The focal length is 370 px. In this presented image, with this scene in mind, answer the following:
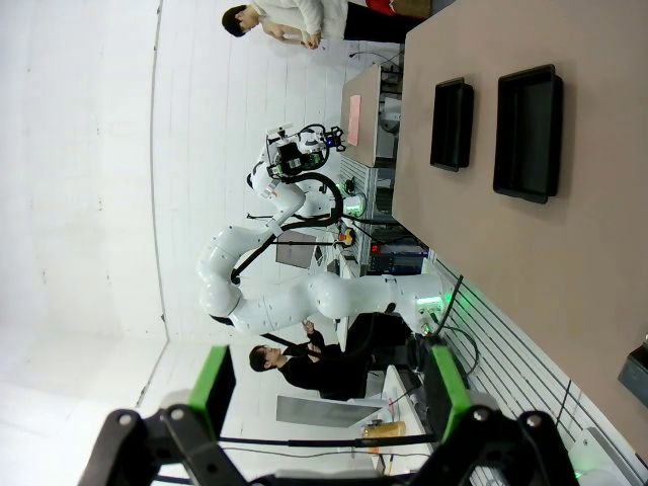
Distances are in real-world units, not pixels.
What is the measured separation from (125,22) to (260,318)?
11.548 feet

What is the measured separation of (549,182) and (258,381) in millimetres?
3496

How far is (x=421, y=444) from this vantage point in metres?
1.033

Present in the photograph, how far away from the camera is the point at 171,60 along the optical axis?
293.6 cm

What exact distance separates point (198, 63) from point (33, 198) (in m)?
2.274

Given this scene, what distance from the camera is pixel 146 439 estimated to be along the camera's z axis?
3.55 inches

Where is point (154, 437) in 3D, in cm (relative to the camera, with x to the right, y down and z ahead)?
(-5.1, 5.5, 9.0)

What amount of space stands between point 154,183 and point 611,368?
360.3 cm

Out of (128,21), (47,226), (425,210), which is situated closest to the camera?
(425,210)

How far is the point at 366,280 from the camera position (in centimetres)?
105.4

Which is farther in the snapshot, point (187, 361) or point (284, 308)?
point (187, 361)

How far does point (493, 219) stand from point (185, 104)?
3261mm

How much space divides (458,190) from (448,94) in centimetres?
22.3

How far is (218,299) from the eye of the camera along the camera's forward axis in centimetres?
99.4

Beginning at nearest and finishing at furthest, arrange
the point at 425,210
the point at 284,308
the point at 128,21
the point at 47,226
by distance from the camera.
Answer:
the point at 425,210
the point at 284,308
the point at 128,21
the point at 47,226

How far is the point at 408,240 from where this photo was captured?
2540 millimetres

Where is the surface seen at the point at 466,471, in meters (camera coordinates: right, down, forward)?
(0.037, 0.057, 0.077)

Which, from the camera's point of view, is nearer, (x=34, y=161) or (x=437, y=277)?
(x=437, y=277)

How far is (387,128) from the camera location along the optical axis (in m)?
2.506

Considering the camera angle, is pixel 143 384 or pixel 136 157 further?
pixel 136 157

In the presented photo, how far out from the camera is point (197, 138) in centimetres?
318.6

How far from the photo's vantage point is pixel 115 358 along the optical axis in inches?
121.62

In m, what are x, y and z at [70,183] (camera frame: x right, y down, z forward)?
(-2.597, -0.697, 3.021)
